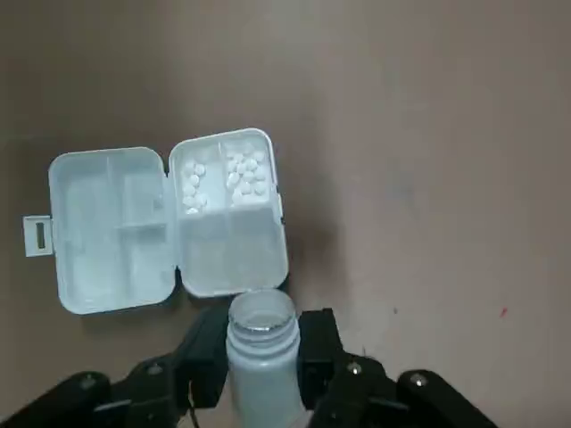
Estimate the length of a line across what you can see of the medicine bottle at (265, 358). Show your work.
Real size ~ 2.4 cm
Edges: (228, 361), (297, 357)
Size in the image = sqrt((297 - 228)**2 + (361 - 357)**2) = 69 px
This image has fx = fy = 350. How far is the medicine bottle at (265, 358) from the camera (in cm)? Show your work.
Depth = focal length * real size / size in the image = 350 * 2.4 / 69 = 12.2 cm
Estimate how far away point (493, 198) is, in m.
0.250
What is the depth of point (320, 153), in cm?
25.4
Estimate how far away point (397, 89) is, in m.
0.255
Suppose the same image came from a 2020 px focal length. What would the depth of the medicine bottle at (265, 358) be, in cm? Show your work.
Depth = focal length * real size / size in the image = 2020 * 2.4 / 69 = 70.3 cm
